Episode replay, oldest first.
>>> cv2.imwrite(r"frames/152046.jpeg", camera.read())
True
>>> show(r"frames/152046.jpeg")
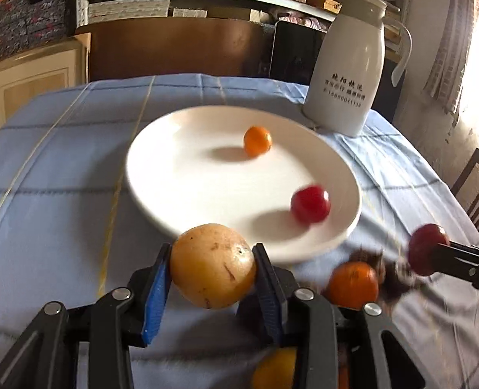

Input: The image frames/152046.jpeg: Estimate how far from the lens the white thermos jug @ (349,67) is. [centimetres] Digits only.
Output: 34
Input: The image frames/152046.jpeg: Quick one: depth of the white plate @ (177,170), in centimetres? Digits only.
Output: 25
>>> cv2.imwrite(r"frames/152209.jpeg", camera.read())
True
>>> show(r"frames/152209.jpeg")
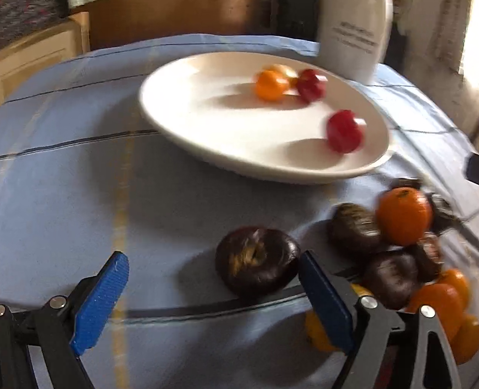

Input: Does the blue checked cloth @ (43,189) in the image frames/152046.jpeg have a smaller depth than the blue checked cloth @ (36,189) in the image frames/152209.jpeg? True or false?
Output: False
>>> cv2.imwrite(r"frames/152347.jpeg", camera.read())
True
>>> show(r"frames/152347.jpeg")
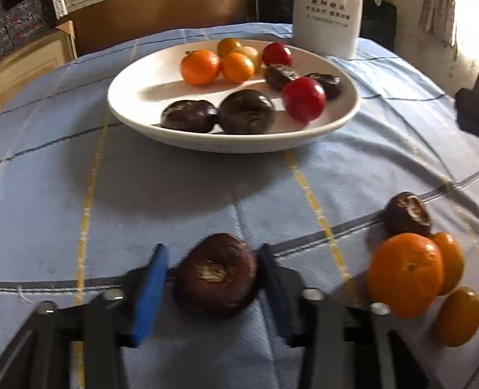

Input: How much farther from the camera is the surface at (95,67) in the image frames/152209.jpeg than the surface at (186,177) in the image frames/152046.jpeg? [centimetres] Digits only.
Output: 8
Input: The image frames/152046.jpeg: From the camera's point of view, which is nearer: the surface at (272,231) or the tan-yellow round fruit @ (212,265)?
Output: tan-yellow round fruit @ (212,265)
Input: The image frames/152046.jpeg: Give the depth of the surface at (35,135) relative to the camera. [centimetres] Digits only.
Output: 26
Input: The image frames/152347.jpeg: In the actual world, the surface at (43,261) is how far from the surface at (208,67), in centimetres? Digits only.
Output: 23
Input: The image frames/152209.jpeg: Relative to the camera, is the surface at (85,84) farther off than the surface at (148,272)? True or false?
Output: True
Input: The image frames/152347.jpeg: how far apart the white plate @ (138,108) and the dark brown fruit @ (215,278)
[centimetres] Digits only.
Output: 18
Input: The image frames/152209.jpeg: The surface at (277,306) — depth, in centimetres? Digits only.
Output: 12
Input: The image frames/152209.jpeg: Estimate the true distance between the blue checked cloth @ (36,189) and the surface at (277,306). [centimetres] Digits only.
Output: 21
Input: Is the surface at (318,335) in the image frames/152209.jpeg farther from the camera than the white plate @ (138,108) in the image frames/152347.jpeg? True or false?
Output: False
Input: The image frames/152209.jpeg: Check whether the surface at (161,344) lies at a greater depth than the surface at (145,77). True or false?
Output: False
